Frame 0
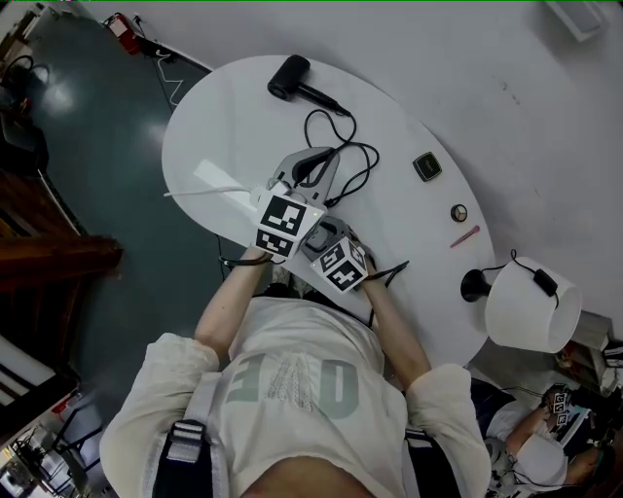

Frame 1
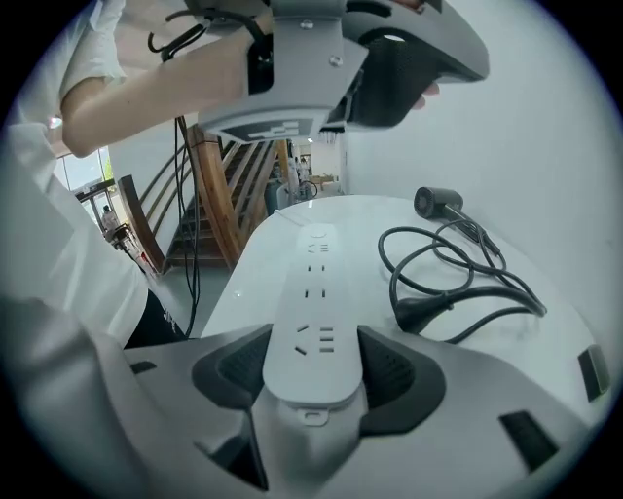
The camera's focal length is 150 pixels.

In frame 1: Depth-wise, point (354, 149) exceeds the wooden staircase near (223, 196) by 93.9 centimetres.
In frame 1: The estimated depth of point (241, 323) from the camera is 12.0 centimetres.
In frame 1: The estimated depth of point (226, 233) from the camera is 101.2 centimetres.
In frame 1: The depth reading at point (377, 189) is 116.0 centimetres.
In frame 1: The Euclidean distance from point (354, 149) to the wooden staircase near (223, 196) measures 190.7 centimetres.
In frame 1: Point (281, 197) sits 211.4 centimetres from the camera.
